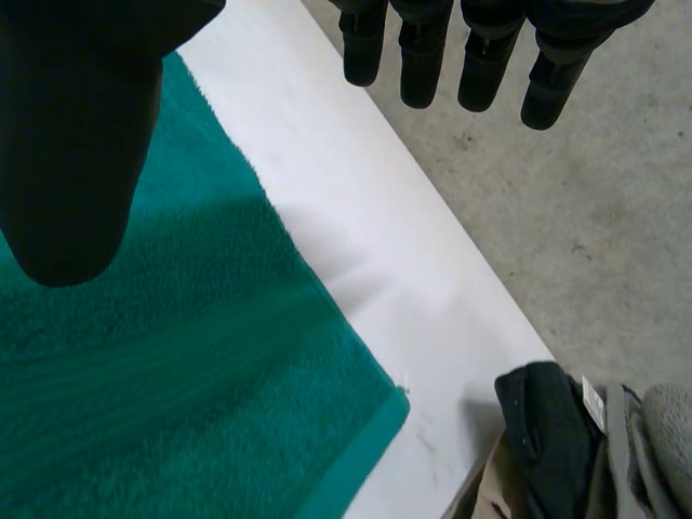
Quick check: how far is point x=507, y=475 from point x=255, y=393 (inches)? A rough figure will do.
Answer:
7 in
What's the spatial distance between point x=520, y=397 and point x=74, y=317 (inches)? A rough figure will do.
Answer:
10 in
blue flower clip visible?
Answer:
no
